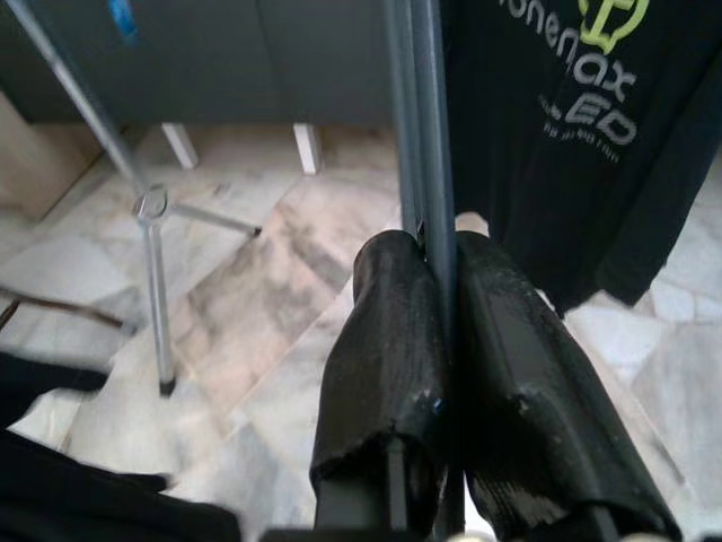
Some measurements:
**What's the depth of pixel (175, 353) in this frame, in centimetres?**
95.1 cm

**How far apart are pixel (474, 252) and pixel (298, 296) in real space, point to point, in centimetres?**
94.7 cm

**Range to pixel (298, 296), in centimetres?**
101.0 cm

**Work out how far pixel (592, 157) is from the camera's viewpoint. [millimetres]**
435 mm

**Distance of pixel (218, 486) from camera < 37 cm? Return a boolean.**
false

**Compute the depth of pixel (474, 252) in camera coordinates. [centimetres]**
7.9 cm

